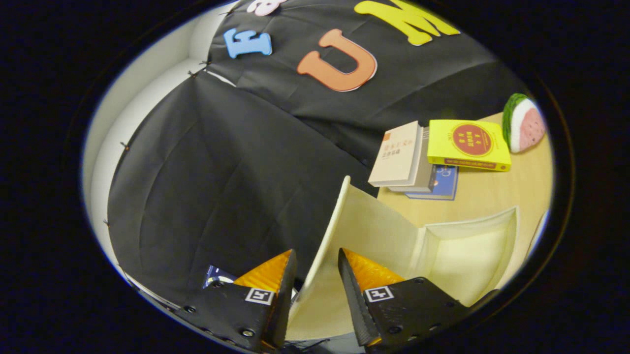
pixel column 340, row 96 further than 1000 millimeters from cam no
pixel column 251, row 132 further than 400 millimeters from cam yes
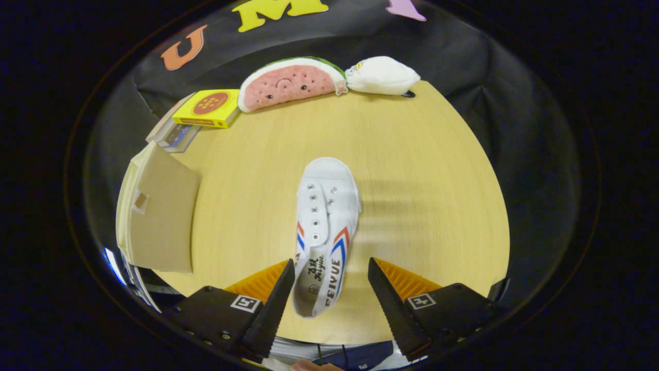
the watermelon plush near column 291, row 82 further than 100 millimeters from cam yes
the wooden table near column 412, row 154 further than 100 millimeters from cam yes
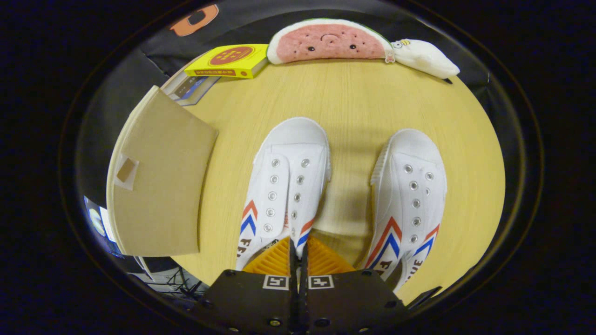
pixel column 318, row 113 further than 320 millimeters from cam no
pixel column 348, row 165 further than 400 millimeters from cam no
